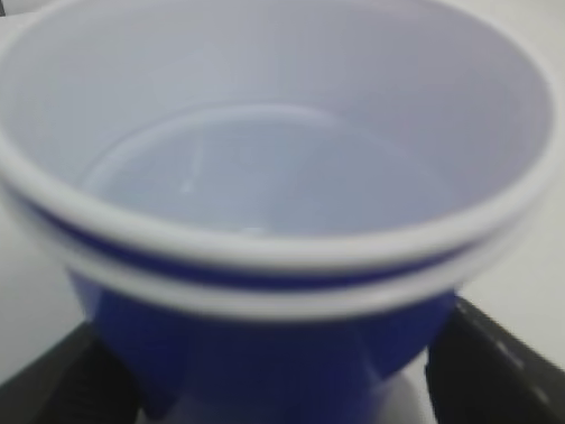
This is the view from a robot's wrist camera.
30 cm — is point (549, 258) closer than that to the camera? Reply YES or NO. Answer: YES.
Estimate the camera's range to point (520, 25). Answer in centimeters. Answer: About 25.4 cm.
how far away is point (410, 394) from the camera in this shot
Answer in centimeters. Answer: Somewhere near 12.0 cm.
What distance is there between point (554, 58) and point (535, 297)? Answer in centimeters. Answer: approx 13.6 cm
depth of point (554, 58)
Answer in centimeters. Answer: It's 23.0 cm away.
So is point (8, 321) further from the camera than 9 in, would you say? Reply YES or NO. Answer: NO.
